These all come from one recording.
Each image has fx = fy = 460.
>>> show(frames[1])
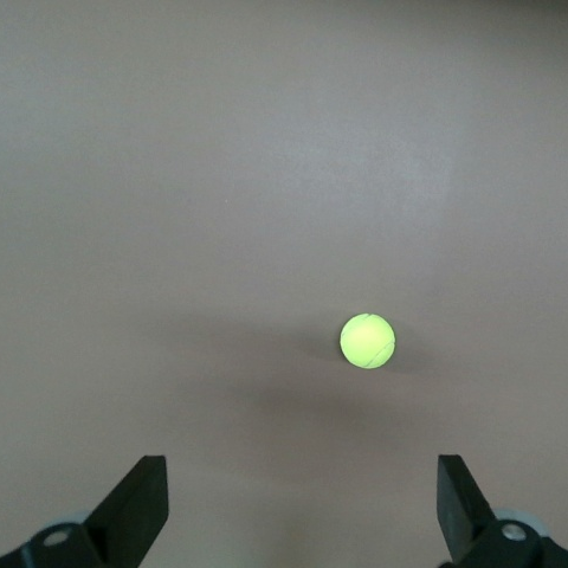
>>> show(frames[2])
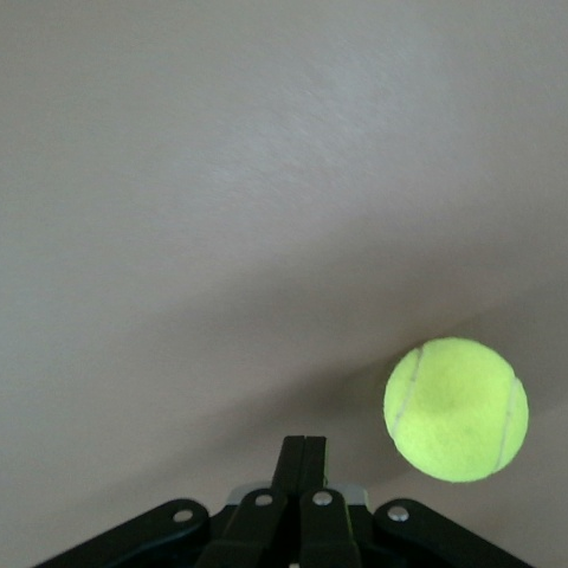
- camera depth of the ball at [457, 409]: 8 inches.
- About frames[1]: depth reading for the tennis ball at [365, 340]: 21 inches.
